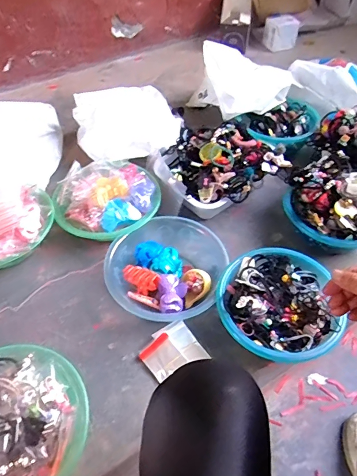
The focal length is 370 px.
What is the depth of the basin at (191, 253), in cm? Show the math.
Edges: (103, 264), (228, 264)
Actual size ≈ 25.5 cm
Apparent size = 228 - 103 = 125 px
Distance = focal length × actual size / apparent size = 370 × 25.5 / 125 = 75.5 cm
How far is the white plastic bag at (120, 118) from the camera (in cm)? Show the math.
Edges: (74, 118), (181, 118)
Actual size ≈ 29.5 cm
Apparent size = 181 - 74 = 107 px
Distance = focal length × actual size / apparent size = 370 × 29.5 / 107 = 102.0 cm
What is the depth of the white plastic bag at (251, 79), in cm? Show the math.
Edges: (205, 76), (292, 76)
Actual size ≈ 24.4 cm
Apparent size = 292 - 205 = 87 px
Distance = focal length × actual size / apparent size = 370 × 24.4 / 87 = 103.8 cm
